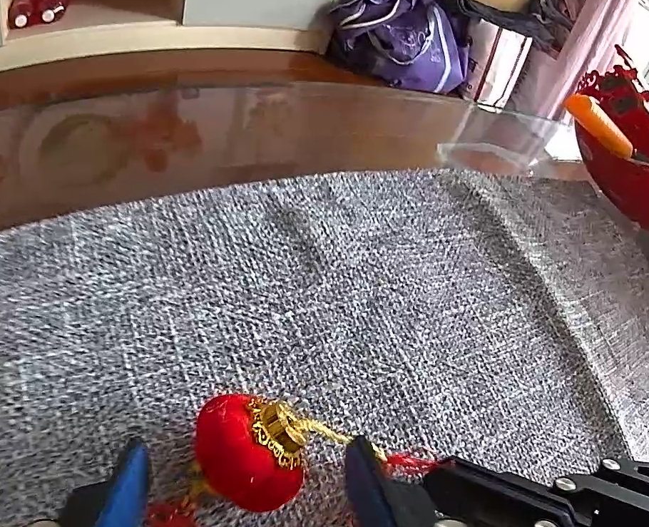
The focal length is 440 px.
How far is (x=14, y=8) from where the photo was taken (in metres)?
0.867

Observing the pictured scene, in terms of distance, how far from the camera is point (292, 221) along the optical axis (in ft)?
0.669

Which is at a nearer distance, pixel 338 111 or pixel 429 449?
pixel 429 449

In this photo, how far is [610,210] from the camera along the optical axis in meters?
0.367

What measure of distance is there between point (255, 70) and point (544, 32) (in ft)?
3.680

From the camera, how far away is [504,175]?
1.012 feet

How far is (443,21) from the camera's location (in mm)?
1314

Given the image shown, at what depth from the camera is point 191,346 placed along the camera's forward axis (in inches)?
5.87

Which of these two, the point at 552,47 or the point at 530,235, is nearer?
the point at 530,235

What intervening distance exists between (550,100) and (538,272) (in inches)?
62.01

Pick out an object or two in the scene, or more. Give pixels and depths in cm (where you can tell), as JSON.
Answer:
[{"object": "grey cloth", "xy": [37, 376], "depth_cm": 12.2}, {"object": "glass-topped table", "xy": [180, 120]}, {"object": "small red lantern ornament", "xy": [240, 469], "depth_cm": 10.0}]

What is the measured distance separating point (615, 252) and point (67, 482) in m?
0.397

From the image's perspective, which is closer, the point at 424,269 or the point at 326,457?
the point at 326,457

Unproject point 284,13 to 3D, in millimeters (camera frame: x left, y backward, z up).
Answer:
(87, -1193, 775)

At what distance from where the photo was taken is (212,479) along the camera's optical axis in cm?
10.2

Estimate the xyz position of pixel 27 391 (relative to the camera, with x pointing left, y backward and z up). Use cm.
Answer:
(9.8, -11.7, -4.0)

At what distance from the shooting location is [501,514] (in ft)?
0.376

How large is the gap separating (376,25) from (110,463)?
4.614 ft
